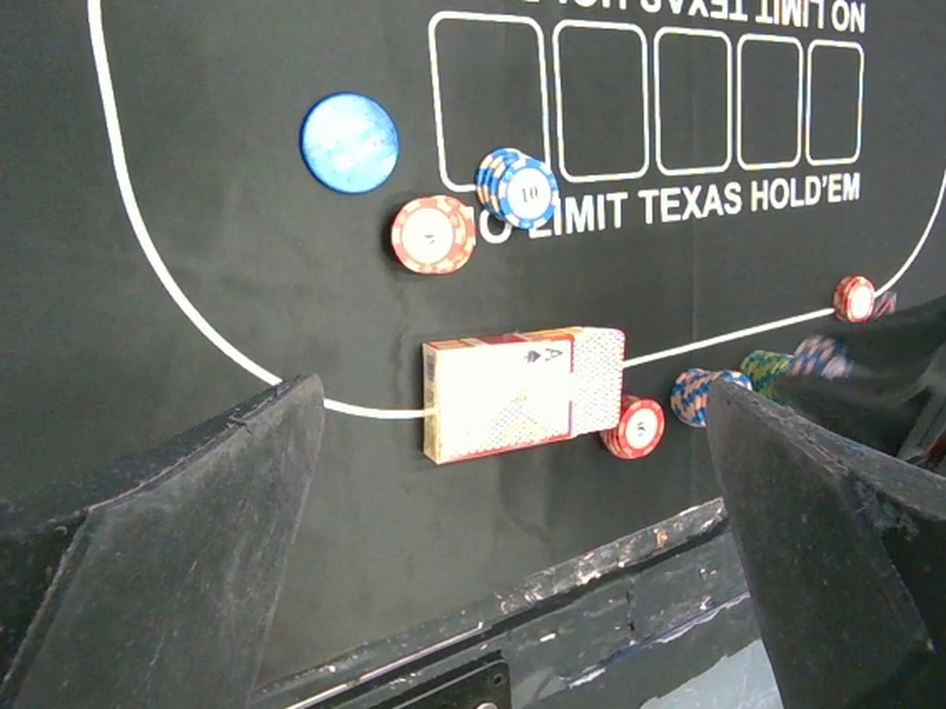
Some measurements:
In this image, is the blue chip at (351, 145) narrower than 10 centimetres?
Yes.

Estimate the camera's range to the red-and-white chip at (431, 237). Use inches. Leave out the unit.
13.7

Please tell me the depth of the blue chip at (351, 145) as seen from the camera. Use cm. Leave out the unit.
32.6

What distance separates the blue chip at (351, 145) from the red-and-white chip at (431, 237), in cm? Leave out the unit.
6.1

